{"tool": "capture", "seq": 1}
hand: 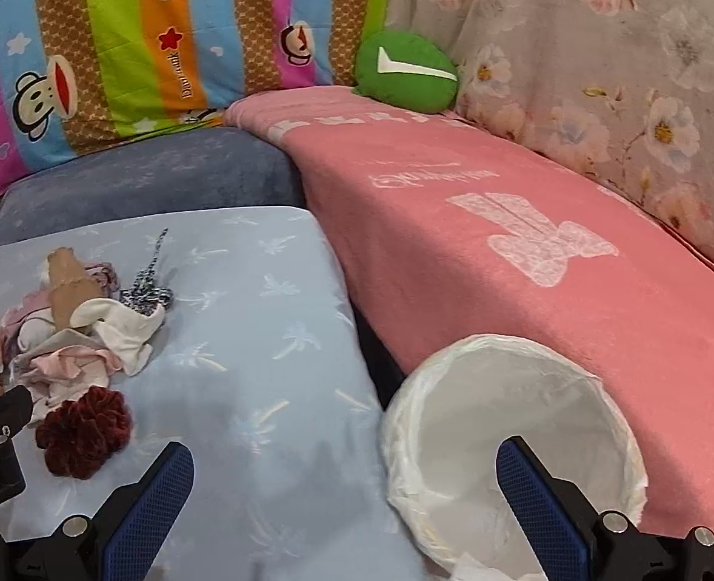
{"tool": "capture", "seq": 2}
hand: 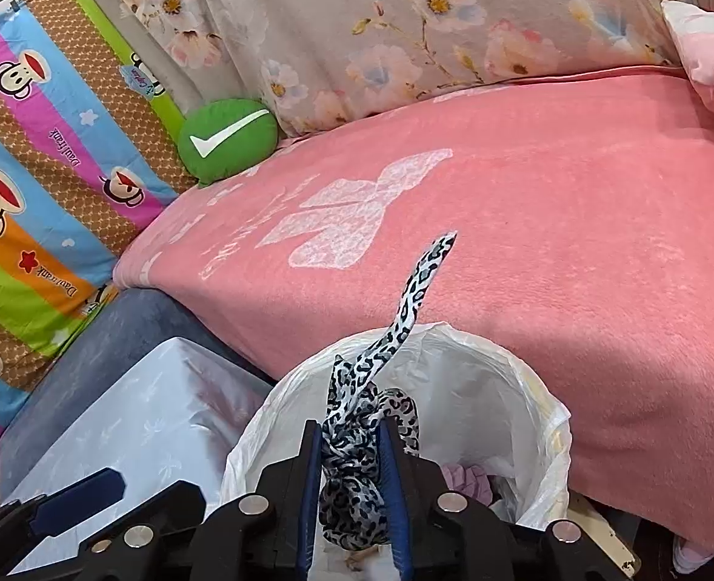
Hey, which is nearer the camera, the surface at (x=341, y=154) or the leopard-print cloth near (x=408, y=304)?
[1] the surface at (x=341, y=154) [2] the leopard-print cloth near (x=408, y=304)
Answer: [2]
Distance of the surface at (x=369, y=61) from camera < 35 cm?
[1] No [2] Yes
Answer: [1]
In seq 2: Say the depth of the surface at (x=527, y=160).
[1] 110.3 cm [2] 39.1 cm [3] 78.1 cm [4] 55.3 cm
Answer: [2]
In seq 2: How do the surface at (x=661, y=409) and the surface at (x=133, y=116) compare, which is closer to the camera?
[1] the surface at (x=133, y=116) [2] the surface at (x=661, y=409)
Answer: [2]
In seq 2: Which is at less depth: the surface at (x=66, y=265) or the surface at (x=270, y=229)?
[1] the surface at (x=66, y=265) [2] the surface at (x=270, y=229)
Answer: [2]
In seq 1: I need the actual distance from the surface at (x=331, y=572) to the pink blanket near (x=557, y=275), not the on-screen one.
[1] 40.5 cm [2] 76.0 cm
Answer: [1]
